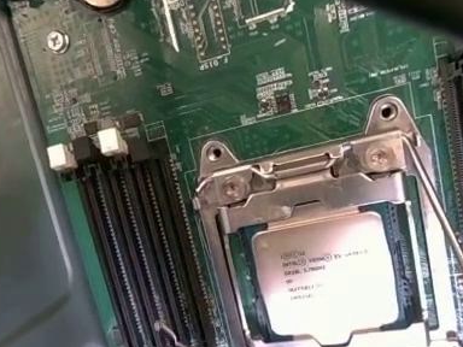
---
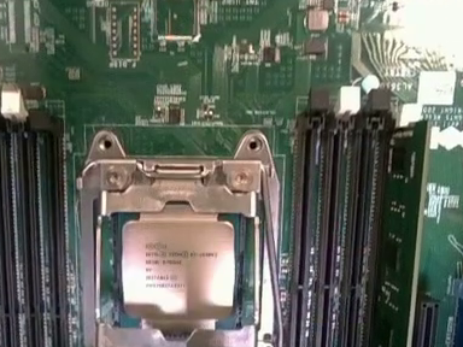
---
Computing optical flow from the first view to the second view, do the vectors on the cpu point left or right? left
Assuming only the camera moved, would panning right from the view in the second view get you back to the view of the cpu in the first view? no
